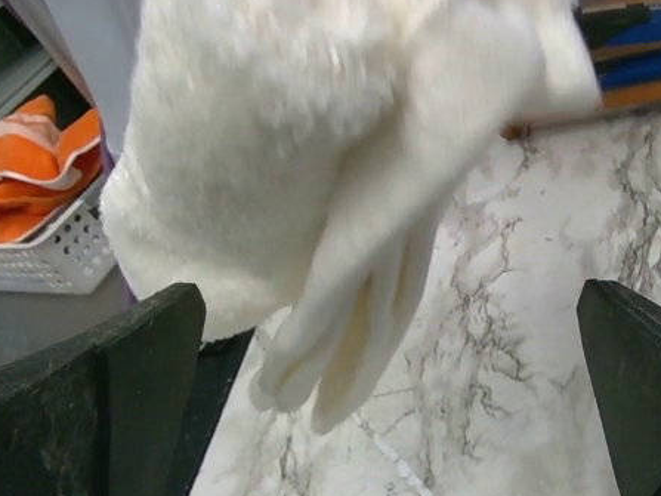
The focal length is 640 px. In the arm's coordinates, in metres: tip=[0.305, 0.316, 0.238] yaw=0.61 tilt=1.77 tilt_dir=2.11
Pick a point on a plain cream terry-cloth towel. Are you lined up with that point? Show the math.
Plain cream terry-cloth towel: pixel (358, 34)
Going straight down, the gripper lands: below the picture
Error right in the picture ~ 0.025 m
Error up in the picture ~ -0.036 m, after correcting for the viewing angle (in raw pixels, the point is above the landing spot)
Picture right, in the arm's axes = (cos(yaw), sin(yaw)) = (cos(0.61), sin(0.61)) = (0.820, 0.573)
Picture up, in the arm's axes = (-sin(yaw), cos(yaw)) = (-0.573, 0.820)
Move = error right * picture right + error up * picture up = 0.025 * (0.820, 0.573) + (-0.036) * (-0.573, 0.820) = (0.041, -0.015) m
Goal = tip + move = (0.305, 0.316) + (0.041, -0.015) = (0.346, 0.301) m
Length of the move = sqrt(0.041**2 + (-0.015)**2) = 0.044 m
Lined up (within 0.02 m)? 0.044 >= 0.02, so no
